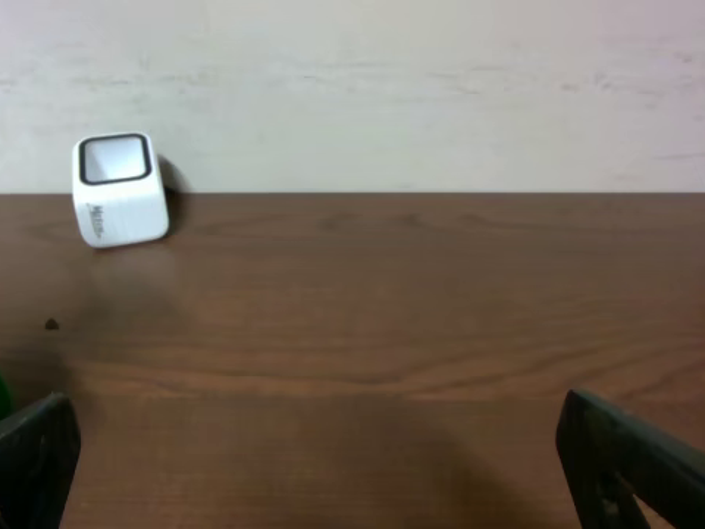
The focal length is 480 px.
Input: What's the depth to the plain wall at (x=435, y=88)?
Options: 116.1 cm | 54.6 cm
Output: 54.6 cm
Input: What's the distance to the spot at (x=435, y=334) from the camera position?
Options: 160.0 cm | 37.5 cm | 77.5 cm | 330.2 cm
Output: 37.5 cm
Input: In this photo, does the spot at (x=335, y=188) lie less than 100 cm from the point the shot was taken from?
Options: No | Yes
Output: Yes
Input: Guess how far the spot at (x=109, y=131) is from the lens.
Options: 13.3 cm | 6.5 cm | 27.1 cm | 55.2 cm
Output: 55.2 cm
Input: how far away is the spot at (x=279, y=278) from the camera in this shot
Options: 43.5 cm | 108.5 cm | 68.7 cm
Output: 43.5 cm
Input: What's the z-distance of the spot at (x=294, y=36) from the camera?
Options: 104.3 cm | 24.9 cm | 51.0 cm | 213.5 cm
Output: 51.0 cm
